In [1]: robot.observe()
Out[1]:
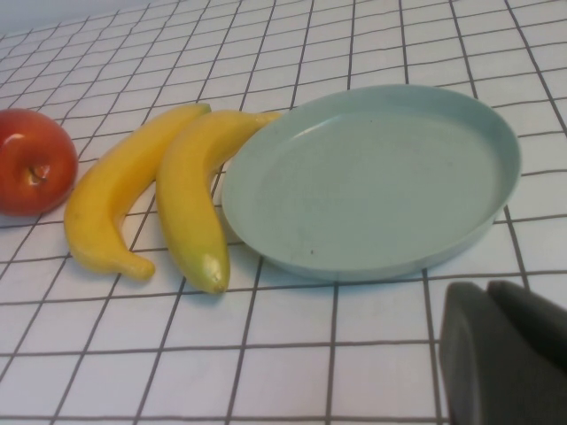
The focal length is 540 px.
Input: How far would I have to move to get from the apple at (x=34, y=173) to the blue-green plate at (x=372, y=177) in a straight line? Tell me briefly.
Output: About 24.7 cm.
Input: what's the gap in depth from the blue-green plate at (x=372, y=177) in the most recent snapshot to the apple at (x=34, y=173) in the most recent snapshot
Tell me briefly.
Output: 6.1 cm, approximately.
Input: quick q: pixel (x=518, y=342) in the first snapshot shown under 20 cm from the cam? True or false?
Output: True.
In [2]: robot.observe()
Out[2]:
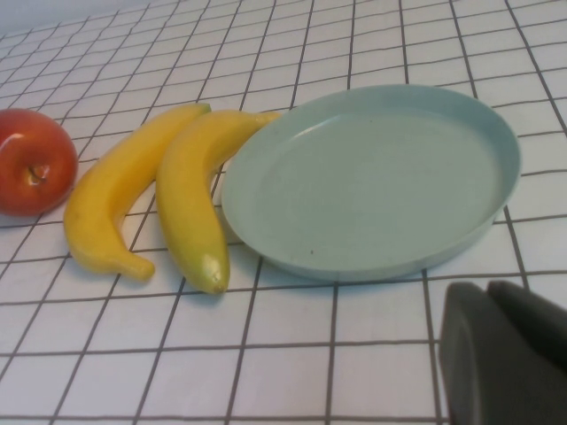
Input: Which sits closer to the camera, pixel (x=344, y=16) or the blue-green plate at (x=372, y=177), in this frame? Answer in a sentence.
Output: That would be the blue-green plate at (x=372, y=177).
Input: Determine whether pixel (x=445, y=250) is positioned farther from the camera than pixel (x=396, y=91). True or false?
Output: False.
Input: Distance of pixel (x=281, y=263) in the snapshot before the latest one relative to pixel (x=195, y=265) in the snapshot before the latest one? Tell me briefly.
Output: Approximately 4.7 cm.
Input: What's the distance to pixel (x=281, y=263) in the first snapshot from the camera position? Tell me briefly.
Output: About 29.1 cm.
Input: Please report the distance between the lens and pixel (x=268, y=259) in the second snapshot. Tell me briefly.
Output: Roughly 29.6 cm.
